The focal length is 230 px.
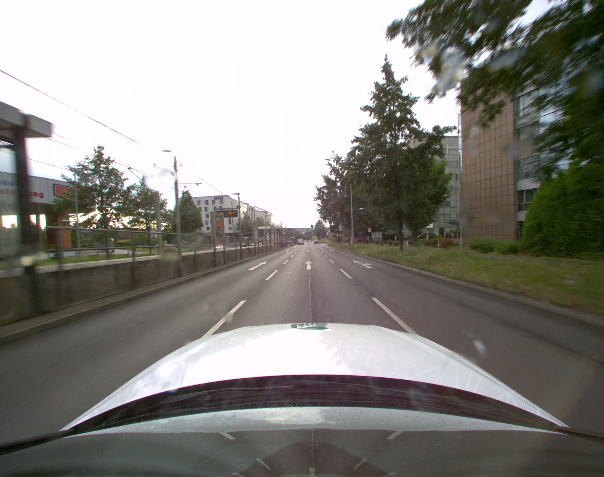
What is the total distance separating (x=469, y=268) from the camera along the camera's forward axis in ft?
26.1

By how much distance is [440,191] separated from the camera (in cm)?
2771

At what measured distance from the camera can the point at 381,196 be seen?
14490 millimetres

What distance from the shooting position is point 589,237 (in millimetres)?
9936

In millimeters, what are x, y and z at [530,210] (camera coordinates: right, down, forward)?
(13448, -1559, 13588)

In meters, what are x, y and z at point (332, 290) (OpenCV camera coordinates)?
(0.80, 1.58, 6.75)

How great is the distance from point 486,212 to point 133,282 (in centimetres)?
3727

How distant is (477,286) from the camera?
6596 mm

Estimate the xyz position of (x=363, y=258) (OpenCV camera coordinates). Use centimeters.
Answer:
(442, 163, 1736)

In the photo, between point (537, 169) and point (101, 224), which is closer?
point (537, 169)

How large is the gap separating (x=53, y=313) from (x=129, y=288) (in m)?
2.07

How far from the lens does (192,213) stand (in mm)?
49702

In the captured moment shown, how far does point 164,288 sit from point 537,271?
11116mm

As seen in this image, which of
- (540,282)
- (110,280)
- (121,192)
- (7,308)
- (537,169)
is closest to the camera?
(7,308)

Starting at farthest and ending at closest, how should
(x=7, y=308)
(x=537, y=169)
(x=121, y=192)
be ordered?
(x=121, y=192)
(x=537, y=169)
(x=7, y=308)

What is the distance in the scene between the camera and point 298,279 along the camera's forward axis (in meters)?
8.84

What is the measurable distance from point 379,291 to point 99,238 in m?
36.3

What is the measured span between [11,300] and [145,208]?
37.2 m

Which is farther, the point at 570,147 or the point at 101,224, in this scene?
the point at 101,224

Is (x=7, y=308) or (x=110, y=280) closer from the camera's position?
(x=7, y=308)

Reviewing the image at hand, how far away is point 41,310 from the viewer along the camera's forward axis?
444cm

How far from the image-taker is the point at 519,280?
602cm

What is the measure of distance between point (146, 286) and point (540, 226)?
1881 cm
